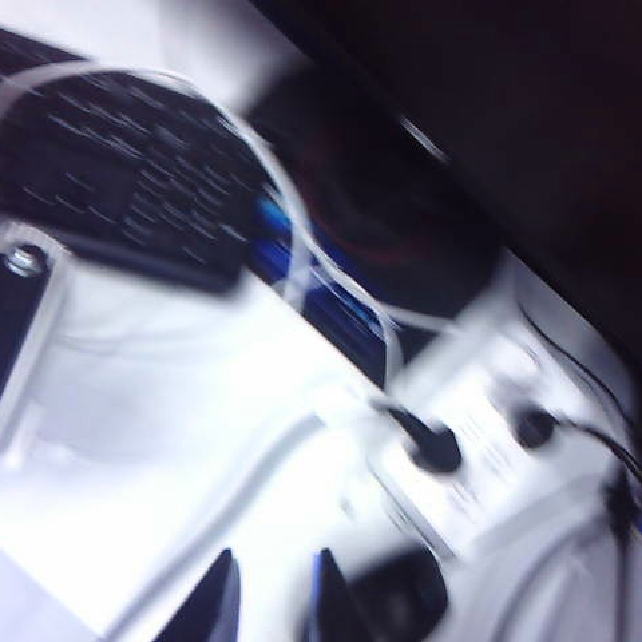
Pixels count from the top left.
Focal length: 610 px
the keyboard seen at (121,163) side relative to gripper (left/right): Left
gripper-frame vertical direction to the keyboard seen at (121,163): Down
